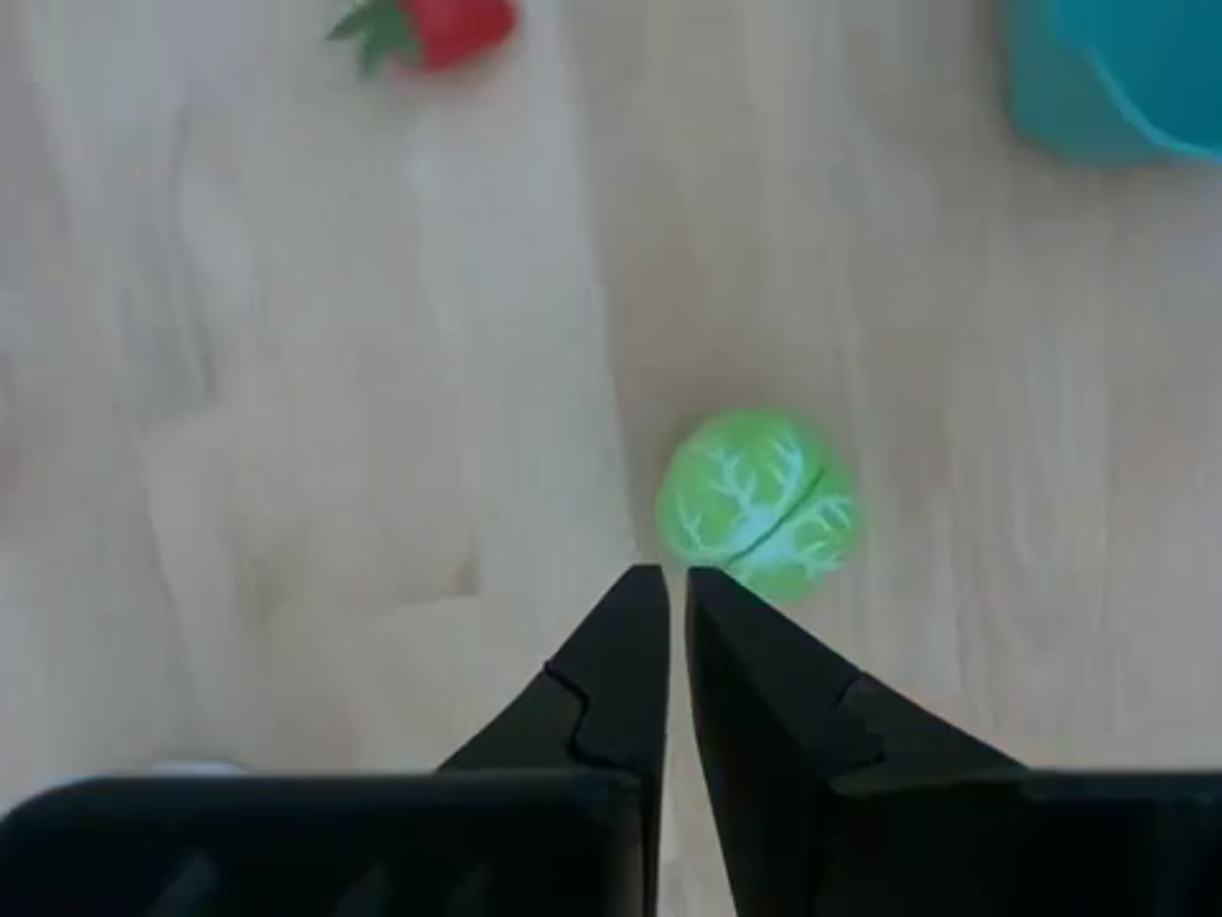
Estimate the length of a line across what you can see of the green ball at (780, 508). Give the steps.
Actual span ≈ 5.3 cm
Edge pixels: (670, 458), (860, 545)
Span in pixels = √((860 − 670)² + (545 − 458)²) = 209 px
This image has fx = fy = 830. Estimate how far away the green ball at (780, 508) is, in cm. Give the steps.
Depth = focal length × actual span / span in pixels = 830 × 5.3 / 209 = 21.0 cm
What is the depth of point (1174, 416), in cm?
23.6
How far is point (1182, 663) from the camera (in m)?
0.25
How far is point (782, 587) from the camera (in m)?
0.21
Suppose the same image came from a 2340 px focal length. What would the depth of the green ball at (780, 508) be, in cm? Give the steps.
Depth = focal length × actual span / span in pixels = 2340 × 5.3 / 209 = 59.3 cm
